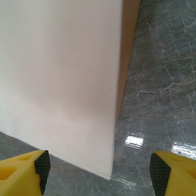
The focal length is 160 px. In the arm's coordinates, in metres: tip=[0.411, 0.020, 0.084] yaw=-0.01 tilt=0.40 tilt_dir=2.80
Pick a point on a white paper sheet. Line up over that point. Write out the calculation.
White paper sheet: pixel (50, 73)
Going straight down, the gripper lands at: (104, 149)
Offset right in the image ≈ -0.037 m
Offset up in the image ≈ 0.047 m
Image right, in the arm's axes = (cos(yaw), sin(yaw)) = (cos(-0.01), sin(-0.01)) = (1.000, -0.010)
Image up, in the arm's axes = (-sin(yaw), cos(yaw)) = (0.010, 1.000)
Move = offset right × image right + offset up × image up = -0.037 × (1.000, -0.010) + 0.047 × (0.010, 1.000) = (-0.037, 0.047) m
Goal = tip + move = (0.411, 0.020) + (-0.037, 0.047) = (0.374, 0.067) m
Length of the move = √((-0.037)² + 0.047²) = 0.060 m
Lined up to begin with (within 0.02 m)? 0.060 ≥ 0.02, so no
